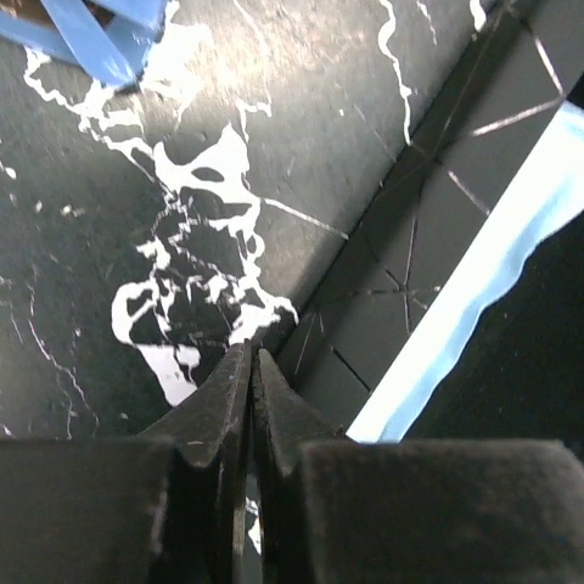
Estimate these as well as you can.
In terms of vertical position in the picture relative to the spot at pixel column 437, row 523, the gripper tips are further up.
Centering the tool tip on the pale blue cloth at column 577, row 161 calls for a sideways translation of 101 mm right.
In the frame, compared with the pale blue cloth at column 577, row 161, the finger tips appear lower.
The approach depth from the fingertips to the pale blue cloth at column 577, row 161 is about 46 mm.
